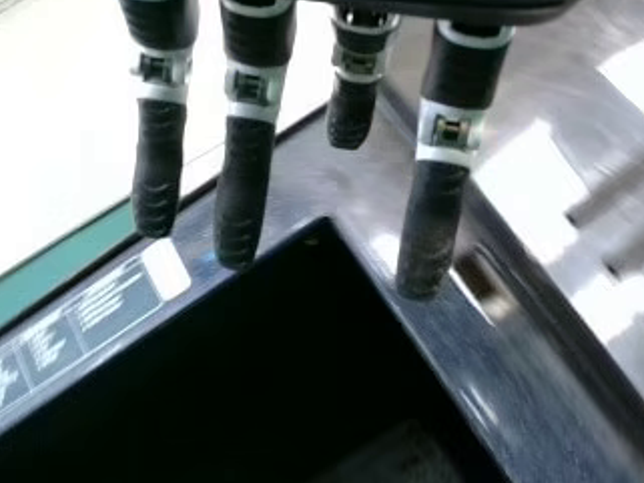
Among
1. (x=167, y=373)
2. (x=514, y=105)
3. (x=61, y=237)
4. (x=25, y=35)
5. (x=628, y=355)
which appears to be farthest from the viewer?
(x=25, y=35)

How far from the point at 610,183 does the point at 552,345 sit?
5.2cm

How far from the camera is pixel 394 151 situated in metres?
0.25

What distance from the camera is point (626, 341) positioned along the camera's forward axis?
0.18 m

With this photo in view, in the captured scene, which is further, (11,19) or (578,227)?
(11,19)

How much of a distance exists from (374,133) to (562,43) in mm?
72

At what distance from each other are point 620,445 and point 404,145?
11.9 cm

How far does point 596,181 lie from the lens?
0.635 ft

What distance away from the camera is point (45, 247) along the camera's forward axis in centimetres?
71.8

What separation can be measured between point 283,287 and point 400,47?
0.10 m

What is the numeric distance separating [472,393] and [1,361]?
16.1 centimetres

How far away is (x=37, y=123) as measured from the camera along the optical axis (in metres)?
0.80

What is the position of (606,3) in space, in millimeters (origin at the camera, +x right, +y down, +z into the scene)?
(90, -73, 212)

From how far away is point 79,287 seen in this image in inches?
9.72

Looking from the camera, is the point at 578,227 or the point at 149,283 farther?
the point at 149,283

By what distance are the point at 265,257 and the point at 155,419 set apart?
0.10m

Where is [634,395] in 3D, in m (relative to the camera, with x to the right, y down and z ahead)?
(0.079, 0.041, 0.176)

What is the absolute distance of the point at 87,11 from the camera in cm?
87.5

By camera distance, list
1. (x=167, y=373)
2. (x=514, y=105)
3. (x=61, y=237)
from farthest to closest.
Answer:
(x=61, y=237)
(x=167, y=373)
(x=514, y=105)

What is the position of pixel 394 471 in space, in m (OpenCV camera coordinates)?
(0.051, 0.165, 0.511)

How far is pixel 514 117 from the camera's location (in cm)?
20.7

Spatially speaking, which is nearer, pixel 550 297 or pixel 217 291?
pixel 550 297

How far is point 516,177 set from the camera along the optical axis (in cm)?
20.2
